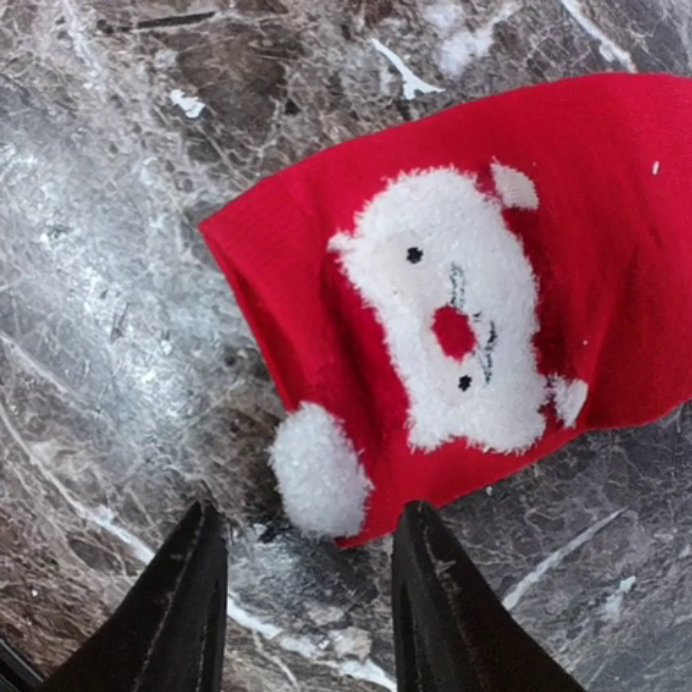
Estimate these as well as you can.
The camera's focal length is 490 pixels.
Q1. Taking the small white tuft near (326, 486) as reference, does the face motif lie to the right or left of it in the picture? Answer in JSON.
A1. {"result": "right"}

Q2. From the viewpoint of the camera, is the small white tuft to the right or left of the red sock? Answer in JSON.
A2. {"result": "left"}

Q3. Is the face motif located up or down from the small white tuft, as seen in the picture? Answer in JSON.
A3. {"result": "up"}

